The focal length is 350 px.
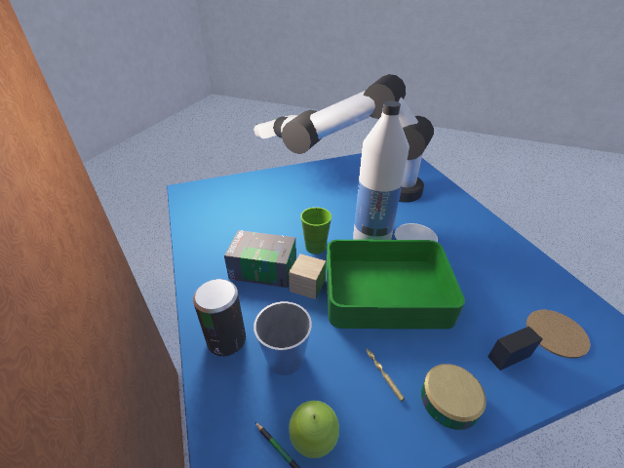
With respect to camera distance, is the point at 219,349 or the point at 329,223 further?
the point at 329,223

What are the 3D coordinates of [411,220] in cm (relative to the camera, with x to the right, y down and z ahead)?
(24.8, -3.3, 87.5)

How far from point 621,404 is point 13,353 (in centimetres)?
202.5

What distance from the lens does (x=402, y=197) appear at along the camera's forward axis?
3.033 feet

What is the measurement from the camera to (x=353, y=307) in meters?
0.590

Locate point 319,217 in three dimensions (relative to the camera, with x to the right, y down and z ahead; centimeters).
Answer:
(1.6, -3.5, 77.5)

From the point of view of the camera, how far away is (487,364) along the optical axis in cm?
57.6

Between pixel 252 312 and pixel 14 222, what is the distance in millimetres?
390

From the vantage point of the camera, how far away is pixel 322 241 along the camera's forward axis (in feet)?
2.472

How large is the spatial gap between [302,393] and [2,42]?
0.779 m

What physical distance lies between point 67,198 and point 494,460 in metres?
1.596

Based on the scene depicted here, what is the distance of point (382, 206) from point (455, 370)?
32.7 cm

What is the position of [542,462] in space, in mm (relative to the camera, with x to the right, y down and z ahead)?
(847, 840, 1293)

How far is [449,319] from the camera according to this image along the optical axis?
61.0 cm

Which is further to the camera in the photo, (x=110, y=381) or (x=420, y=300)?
(x=110, y=381)

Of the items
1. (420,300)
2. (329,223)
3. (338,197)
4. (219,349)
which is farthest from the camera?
(338,197)

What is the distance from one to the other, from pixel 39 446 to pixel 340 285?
51.1 cm

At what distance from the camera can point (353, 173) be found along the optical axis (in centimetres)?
105.6

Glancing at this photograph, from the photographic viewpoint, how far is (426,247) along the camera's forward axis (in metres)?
0.732

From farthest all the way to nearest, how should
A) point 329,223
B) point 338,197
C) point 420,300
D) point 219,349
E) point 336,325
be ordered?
point 338,197
point 329,223
point 420,300
point 336,325
point 219,349

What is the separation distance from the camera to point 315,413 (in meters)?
0.453

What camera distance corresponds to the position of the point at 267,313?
552mm

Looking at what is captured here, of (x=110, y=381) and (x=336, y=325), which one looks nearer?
(x=336, y=325)
